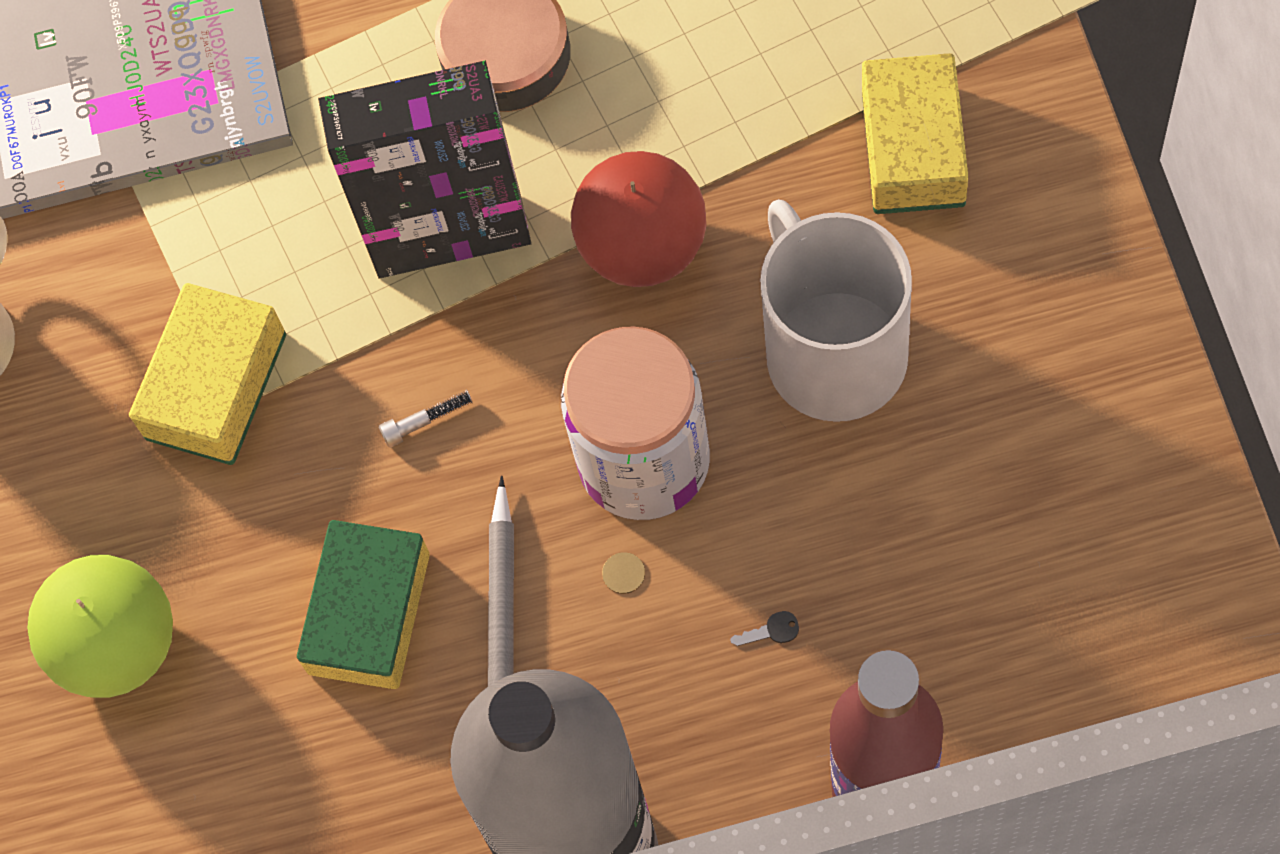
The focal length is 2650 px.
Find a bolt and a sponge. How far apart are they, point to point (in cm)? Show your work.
Bolt: pixel (420, 419), depth ≈ 162.6 cm
Sponge: pixel (208, 373), depth ≈ 161.4 cm
Gap across the image ≈ 13.1 cm
Depth gap = 162.6 - 161.4 = 1.2 cm
Distance = sqrt(gap across the image^2 + depth gap^2) = sqrt(13.1^2 + 1.2^2) = 13.2 cm
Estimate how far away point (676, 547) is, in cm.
159.6
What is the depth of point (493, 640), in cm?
156.9
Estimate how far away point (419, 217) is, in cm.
161.0
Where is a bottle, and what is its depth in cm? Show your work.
Location: (883, 726)
Opposite edges: (830, 731), (935, 702)
Span in the image = sqrt((935 - 830)^2 + (731 - 702)^2) = 109 px
Actual span ≈ 5.7 cm
Distance = focal length * actual span / span in the image = 2650 * 5.7 / 109 = 138.6 cm
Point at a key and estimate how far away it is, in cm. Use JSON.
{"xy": [771, 630], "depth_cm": 156.9}
